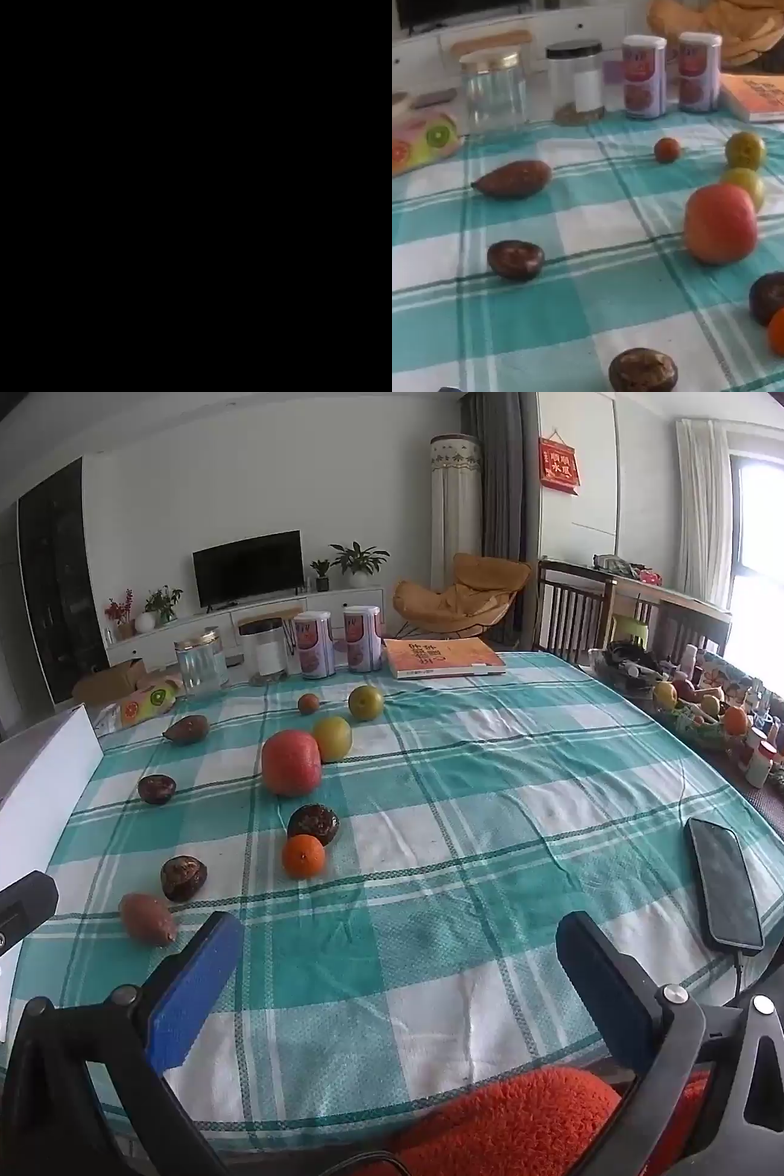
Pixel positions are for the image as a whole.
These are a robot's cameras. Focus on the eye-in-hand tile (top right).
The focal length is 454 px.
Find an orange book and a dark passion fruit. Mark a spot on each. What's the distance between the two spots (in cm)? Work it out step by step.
Orange book: at (782, 99), depth: about 66.3 cm
Dark passion fruit: at (643, 379), depth: about 27.1 cm
Offset in the image plane: about 39.2 cm
Depth offset = 66.3 - 27.1 = 39.2 cm
Straight-line distance = sqrt(offset in the image plane^2 + depth offset^2) = sqrt(39.2^2 + 39.2^2) = 55.4 cm
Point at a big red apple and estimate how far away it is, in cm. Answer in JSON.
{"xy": [721, 223], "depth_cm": 35.4}
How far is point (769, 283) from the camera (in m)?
0.335
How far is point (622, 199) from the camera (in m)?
0.474
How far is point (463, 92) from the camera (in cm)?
56.3
